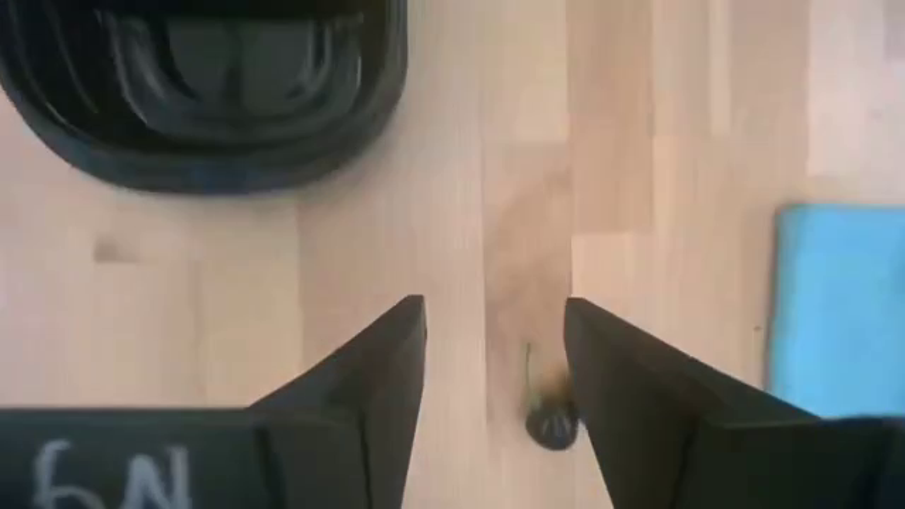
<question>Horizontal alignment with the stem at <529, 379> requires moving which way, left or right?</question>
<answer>To grasp the stem at <529, 379>, the jaws have to slide right.</answer>
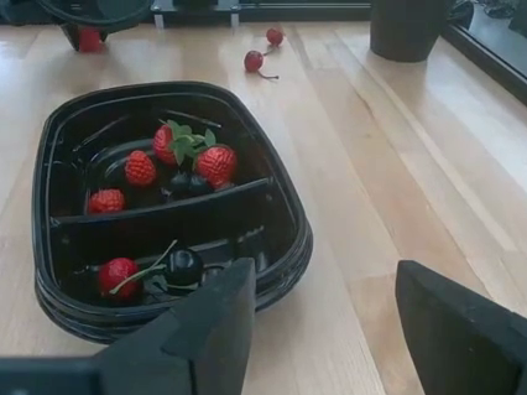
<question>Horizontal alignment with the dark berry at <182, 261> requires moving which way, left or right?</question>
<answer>To grasp the dark berry at <182, 261>, the jaws have to slide left.</answer>
